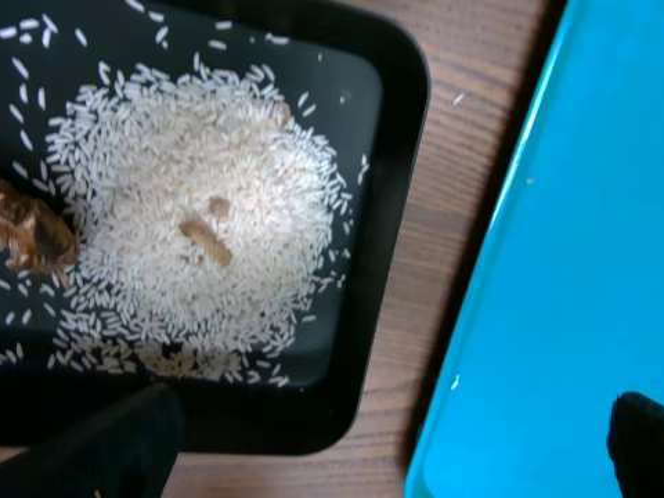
How far left/right must the TCP travel to sit in line with the teal tray seen at x=655, y=284?
A) right 156 millimetres
B) left 156 millimetres
Answer:
A
How far is the teal tray seen at x=655, y=284 beyond where the jaws currently end, along the gripper axis?
A) 37 millimetres
B) 17 millimetres
C) 77 millimetres
D) 162 millimetres
Answer:
D
L/R offset to the black tray seen at x=18, y=403 from the tips?
A) right 166 millimetres
B) left 166 millimetres
Answer:
B
